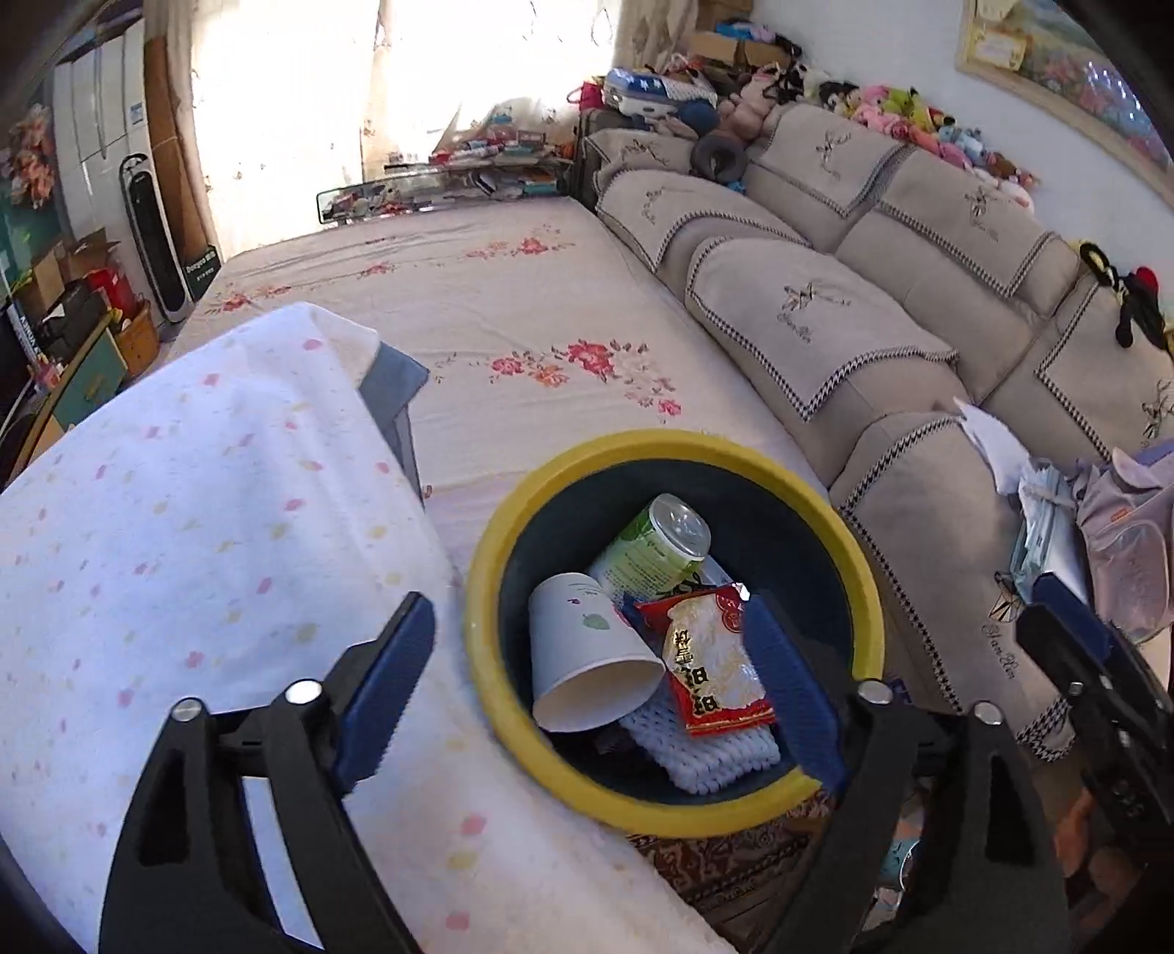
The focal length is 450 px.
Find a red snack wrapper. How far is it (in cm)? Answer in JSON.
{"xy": [716, 668], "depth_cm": 24.0}
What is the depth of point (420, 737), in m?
0.12
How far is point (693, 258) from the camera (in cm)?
116.5
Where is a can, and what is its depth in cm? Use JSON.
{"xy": [654, 551], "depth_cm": 27.7}
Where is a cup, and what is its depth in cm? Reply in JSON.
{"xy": [588, 654], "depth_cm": 22.6}
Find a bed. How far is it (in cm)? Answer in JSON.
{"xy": [514, 323], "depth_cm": 117.6}
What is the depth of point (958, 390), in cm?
82.1
